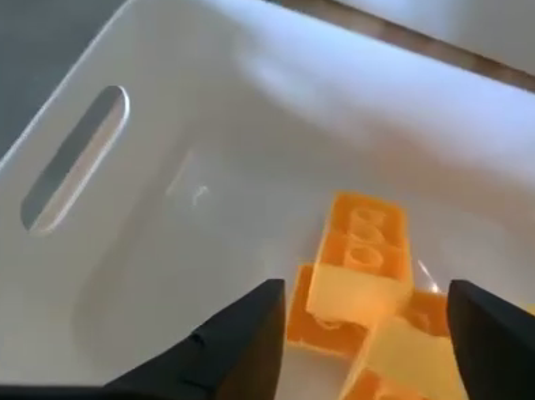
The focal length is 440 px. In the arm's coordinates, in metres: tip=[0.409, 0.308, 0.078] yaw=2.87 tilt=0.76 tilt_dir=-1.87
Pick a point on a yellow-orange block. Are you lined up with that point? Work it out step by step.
Yellow-orange block: pixel (362, 271)
Spot straight below the gripper: (364, 326)
Offset right in the picture ≈ 0.001 m
Offset up in the picture ≈ 0.019 m
Picture right, in the arm's axes = (cos(yaw), sin(yaw)) = (cos(2.87), sin(2.87)) = (-0.963, 0.268)
Picture up, in the arm's axes = (-sin(yaw), cos(yaw)) = (-0.268, -0.963)
Move = offset right · picture right + offset up · picture up = 0.001 · (-0.963, 0.268) + 0.019 · (-0.268, -0.963) = (-0.006, -0.018) m
Target = tip + move = (0.409, 0.308) + (-0.006, -0.018) = (0.403, 0.290) m
Length of the move = √((-0.006)² + (-0.018)²) = 0.019 m
Lined up (within 0.02 m)? 0.019 < 0.02, so yes
